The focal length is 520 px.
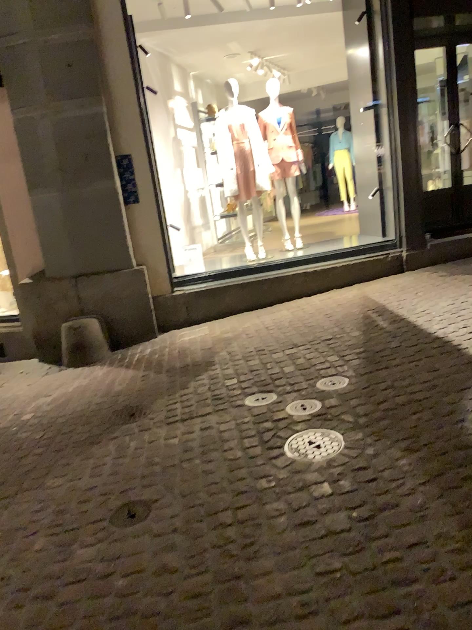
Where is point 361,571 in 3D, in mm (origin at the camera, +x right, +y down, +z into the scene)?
(420, 872, 1731)

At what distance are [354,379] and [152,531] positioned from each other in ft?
5.40

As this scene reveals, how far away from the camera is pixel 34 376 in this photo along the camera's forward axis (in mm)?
4715

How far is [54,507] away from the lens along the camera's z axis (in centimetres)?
253

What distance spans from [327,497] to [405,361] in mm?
1463

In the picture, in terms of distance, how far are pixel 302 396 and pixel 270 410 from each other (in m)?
0.25

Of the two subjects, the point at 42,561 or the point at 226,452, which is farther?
the point at 226,452

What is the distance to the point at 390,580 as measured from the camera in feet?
5.48

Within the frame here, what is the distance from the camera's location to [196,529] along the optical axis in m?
2.13

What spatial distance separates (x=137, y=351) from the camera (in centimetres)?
475

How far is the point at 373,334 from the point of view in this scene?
3.97 metres

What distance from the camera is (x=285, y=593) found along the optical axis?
1.71 meters

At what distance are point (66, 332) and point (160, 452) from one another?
2.43 meters

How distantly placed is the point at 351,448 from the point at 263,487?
492 mm

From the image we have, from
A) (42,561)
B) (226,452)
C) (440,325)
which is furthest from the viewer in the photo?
(440,325)

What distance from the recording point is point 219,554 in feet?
6.40

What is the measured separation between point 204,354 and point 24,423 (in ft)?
4.73

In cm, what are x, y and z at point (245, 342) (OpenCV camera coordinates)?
(9, 29, 438)

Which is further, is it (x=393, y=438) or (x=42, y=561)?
(x=393, y=438)

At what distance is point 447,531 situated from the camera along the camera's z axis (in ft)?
6.02

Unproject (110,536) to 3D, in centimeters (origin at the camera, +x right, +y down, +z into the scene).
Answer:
(-52, 96, 219)

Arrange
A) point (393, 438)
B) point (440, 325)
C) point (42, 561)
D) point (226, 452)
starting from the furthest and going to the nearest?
point (440, 325) → point (226, 452) → point (393, 438) → point (42, 561)
